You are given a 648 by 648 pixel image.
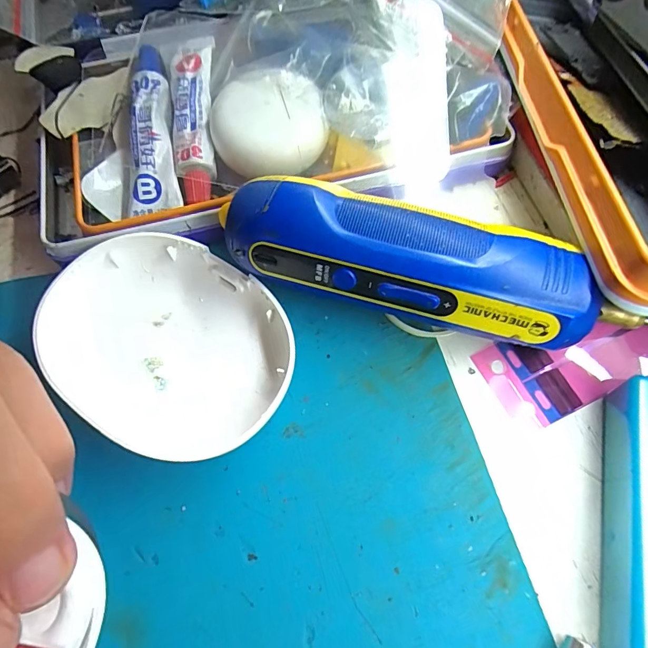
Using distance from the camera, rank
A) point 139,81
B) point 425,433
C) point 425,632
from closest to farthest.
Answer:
1. point 425,632
2. point 425,433
3. point 139,81

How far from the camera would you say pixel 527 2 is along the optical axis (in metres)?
0.186

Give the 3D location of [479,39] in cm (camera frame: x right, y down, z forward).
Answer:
(6.2, -11.2, 16.7)

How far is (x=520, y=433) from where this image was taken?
0.136 m

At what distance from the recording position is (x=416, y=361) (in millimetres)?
144

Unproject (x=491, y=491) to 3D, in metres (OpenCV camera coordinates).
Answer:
(0.050, 0.050, 0.126)

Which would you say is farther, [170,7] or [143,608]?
[170,7]

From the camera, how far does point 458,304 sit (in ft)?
0.402

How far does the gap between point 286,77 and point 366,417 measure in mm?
137

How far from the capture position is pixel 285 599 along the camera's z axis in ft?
0.381

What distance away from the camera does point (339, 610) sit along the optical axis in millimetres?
115

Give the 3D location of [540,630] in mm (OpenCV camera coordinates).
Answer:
(57, 81, 112)

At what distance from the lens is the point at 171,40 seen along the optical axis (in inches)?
7.53

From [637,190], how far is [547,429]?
0.083m

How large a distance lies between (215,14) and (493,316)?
0.597ft

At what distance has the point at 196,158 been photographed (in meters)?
0.164

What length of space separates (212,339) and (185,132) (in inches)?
3.35

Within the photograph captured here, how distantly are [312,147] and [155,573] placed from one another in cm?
15.6

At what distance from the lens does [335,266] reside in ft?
0.414

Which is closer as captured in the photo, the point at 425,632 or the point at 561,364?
the point at 425,632

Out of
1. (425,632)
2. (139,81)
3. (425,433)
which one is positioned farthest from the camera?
(139,81)

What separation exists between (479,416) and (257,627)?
8.9cm
